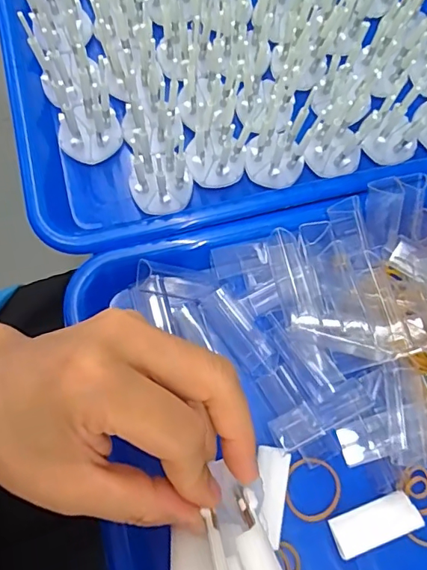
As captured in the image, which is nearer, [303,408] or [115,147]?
[303,408]

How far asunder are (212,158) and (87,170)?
80 mm

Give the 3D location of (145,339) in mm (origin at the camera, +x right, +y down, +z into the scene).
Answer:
(-25, 19, 180)

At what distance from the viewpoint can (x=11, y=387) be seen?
0.180 m

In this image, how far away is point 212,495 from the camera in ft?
0.642

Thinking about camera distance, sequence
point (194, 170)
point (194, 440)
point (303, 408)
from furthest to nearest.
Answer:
point (194, 170) > point (303, 408) > point (194, 440)

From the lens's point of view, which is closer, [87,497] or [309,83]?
[87,497]

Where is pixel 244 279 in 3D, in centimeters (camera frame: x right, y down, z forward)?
(1.8, -0.5, 27.8)

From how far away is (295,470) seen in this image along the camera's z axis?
0.276 metres

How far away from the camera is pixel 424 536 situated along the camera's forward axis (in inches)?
10.93

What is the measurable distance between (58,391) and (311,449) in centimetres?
17.1

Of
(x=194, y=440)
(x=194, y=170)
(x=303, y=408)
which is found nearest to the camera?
(x=194, y=440)

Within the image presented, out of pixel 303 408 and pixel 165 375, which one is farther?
pixel 303 408

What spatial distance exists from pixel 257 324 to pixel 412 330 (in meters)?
0.088

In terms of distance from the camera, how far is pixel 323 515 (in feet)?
0.900

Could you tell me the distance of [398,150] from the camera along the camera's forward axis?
12.06 inches

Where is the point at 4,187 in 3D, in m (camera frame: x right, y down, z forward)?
(-0.554, -0.263, 1.243)

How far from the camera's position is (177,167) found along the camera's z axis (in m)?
0.286

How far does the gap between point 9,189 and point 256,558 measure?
1262mm

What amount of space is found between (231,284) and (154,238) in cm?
5.2

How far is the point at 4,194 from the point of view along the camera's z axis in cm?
125.0

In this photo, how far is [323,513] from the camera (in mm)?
274

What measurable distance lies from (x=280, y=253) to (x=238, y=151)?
2.66 inches
